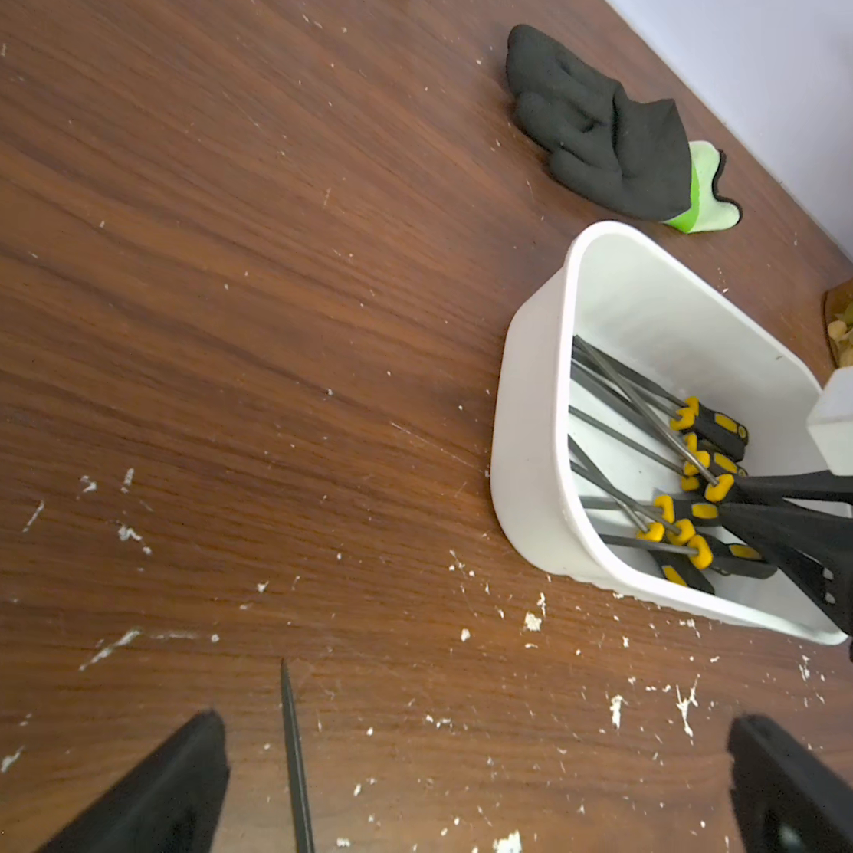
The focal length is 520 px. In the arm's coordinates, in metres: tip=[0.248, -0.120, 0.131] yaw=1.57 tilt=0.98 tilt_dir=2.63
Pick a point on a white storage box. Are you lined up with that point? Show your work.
White storage box: at (621, 295)
Where the gripper would land if lowered vertically: (282, 679)
Error right in the image: about 0.150 m
Error up in the image: about 0.179 m
Image right, in the arm's axes = (cos(yaw), sin(yaw)) = (cos(1.57), sin(1.57)) = (0.001, 1.000)
Image up, in the arm's axes = (-sin(yaw), cos(yaw)) = (-1.000, 0.001)
Move = error right * image right + error up * image up = 0.150 * (0.001, 1.000) + 0.179 * (-1.000, 0.001) = (-0.179, 0.150) m
Goal = tip + move = (0.248, -0.120) + (-0.179, 0.150) = (0.069, 0.030) m
Length of the move = sqrt((-0.179)^2 + 0.150^2) = 0.234 m
Lined up (within 0.02 m)? 0.234 >= 0.02, so no
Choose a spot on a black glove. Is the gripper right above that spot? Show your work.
Black glove: at (616, 145)
Where the gripper would land if lowered vertically: (282, 679)
Error right in the image: about 0.186 m
Error up in the image: about 0.317 m
Image right, in the arm's axes = (cos(yaw), sin(yaw)) = (cos(1.57), sin(1.57)) = (0.001, 1.000)
Image up, in the arm's axes = (-sin(yaw), cos(yaw)) = (-1.000, 0.001)
Move = error right * image right + error up * image up = 0.186 * (0.001, 1.000) + 0.317 * (-1.000, 0.001) = (-0.317, 0.186) m
Goal = tip + move = (0.248, -0.120) + (-0.317, 0.186) = (-0.069, 0.066) m
Length of the move = sqrt((-0.317)^2 + 0.186^2) = 0.368 m
Lined up (within 0.02 m)? 0.368 >= 0.02, so no
